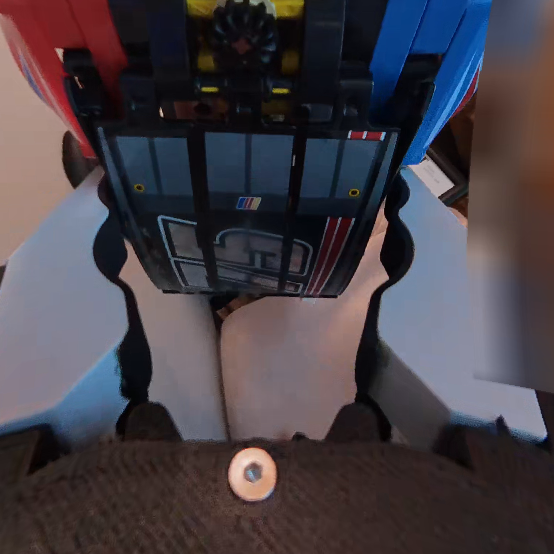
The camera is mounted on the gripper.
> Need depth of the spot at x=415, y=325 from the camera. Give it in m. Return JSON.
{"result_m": 0.079}
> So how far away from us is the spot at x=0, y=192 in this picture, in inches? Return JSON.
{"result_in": 8.9}
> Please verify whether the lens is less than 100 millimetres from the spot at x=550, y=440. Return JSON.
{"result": true}
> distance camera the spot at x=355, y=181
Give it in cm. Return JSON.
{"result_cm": 9.8}
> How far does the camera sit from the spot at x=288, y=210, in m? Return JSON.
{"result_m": 0.107}
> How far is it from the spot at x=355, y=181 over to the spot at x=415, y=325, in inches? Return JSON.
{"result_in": 1.5}
